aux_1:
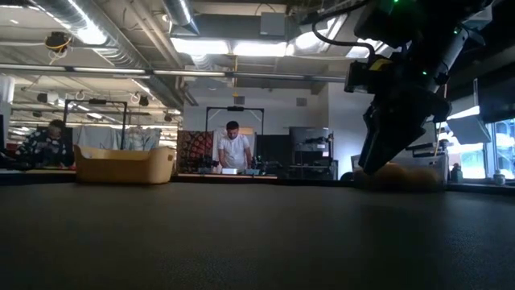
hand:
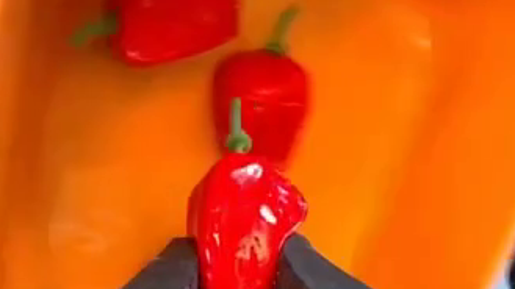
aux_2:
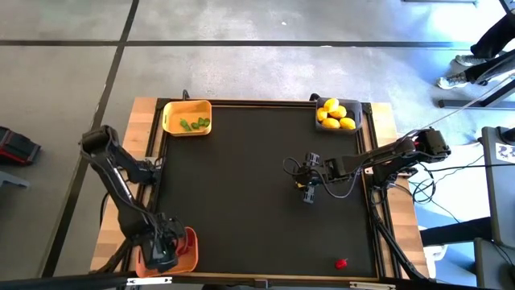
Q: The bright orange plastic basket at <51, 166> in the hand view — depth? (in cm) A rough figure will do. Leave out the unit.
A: 16
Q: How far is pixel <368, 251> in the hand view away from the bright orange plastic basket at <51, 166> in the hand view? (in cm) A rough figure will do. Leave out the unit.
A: 13
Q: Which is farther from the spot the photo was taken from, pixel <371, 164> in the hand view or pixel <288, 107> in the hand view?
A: pixel <371, 164> in the hand view
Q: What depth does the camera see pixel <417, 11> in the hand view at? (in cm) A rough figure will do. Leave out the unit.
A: 19
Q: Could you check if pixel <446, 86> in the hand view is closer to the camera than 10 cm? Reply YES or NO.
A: NO
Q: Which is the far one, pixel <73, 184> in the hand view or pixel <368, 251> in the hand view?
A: pixel <368, 251> in the hand view
